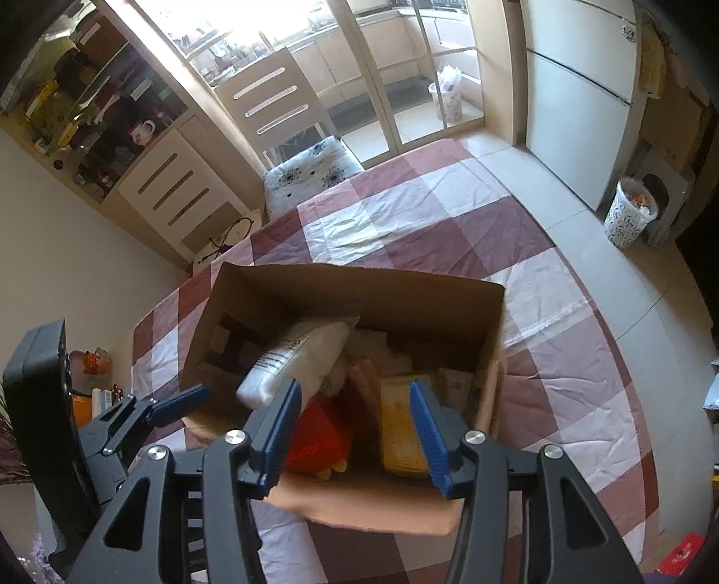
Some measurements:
How far away from the viewer does the spot at column 404, row 339 sit in inches? 11.7in
Give the 3D distance separating the spot at column 528, row 448 and the spot at column 324, row 367. (in inches) 9.2in
which is deeper the spot at column 528, row 448 or the spot at column 548, row 319 the spot at column 548, row 319
At what distance from the camera does the spot at column 324, row 367 appear in inches? 8.3in
